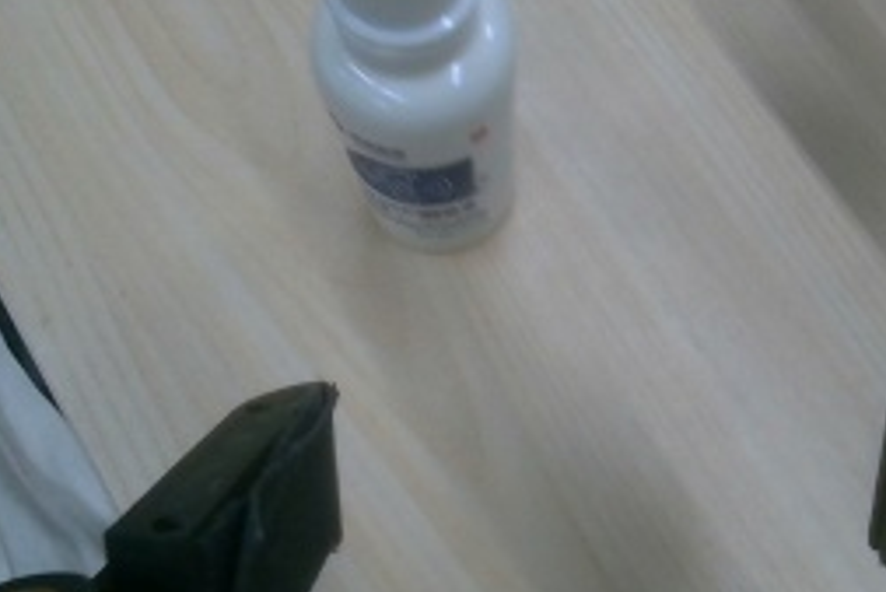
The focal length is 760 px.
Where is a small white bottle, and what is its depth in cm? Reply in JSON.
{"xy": [414, 89], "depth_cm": 10.9}
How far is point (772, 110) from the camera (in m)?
0.165
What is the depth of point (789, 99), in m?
0.166
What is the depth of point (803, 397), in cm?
15.4
